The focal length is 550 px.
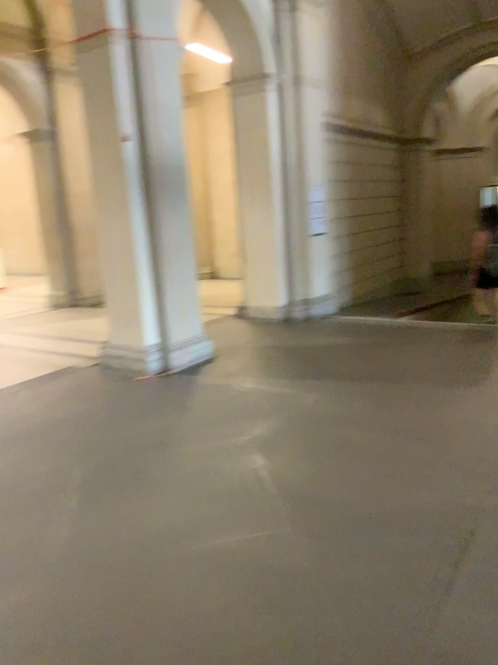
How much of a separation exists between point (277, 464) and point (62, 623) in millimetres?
1573

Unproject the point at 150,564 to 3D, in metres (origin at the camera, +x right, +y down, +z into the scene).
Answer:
(-0.45, 1.09, 2.54)

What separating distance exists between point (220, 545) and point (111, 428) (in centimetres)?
183

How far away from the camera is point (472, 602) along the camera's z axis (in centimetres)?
215

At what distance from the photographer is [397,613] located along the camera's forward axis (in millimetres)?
2127

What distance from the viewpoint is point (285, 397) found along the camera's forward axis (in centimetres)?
461

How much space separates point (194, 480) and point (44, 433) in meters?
1.54

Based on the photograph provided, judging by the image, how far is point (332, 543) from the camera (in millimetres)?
2594

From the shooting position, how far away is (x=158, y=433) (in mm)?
4043

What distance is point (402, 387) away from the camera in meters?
4.66

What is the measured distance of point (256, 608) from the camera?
86.9 inches

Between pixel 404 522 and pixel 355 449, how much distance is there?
2.86ft

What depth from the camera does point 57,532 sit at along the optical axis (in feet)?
9.37

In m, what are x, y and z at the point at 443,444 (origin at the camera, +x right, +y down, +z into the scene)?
(1.26, 0.76, 3.55)

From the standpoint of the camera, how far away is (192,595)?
2311 millimetres

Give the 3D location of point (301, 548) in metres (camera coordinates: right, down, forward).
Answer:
(0.25, 1.04, 2.57)
